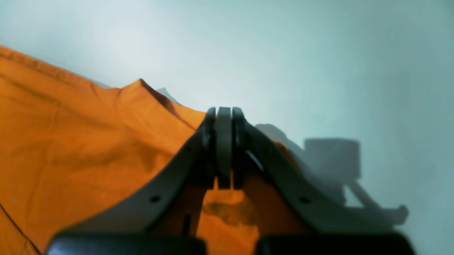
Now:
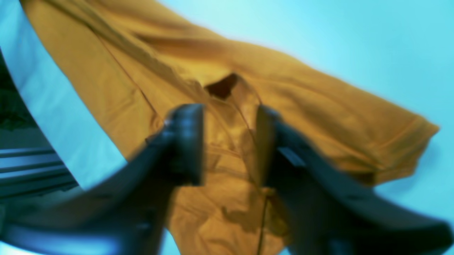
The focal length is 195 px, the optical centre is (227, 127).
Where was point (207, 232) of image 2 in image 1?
out of view
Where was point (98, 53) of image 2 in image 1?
out of view
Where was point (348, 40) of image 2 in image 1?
hidden
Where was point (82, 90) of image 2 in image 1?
out of view
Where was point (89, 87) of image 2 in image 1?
out of view
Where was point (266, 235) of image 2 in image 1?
out of view
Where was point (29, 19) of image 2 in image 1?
out of view
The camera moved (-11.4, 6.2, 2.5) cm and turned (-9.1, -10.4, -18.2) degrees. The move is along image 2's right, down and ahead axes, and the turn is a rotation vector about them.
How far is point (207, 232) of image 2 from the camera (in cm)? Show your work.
In image 1: out of view, so can't triangulate
Estimated depth: about 20.4 cm
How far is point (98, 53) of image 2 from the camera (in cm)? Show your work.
In image 1: out of view, so can't triangulate
Estimated depth: about 25.0 cm
